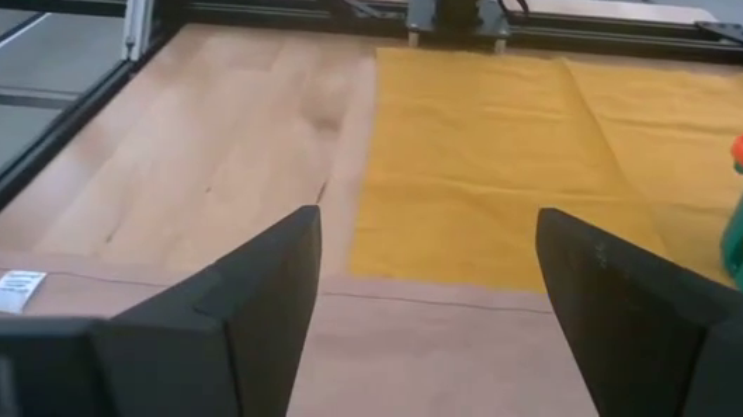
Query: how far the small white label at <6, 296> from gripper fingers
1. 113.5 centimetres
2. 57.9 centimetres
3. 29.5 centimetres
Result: 3
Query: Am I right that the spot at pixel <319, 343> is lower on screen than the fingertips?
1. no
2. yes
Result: 2
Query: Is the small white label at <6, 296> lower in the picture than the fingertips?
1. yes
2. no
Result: 1
